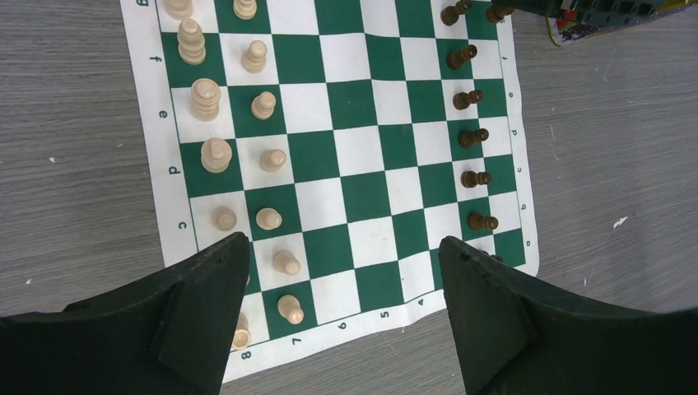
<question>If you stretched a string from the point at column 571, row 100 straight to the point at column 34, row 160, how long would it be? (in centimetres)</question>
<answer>Approximately 47.2 cm.</answer>
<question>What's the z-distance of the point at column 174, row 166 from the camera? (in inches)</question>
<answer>Roughly 9.3 in.</answer>
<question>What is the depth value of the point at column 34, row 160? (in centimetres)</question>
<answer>Approximately 20.8 cm.</answer>
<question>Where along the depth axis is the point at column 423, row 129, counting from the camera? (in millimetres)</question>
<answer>Roughly 310 mm.</answer>
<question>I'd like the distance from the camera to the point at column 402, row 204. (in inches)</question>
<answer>11.9 in or so.</answer>
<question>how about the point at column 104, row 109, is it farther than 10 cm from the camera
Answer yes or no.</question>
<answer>Yes.</answer>
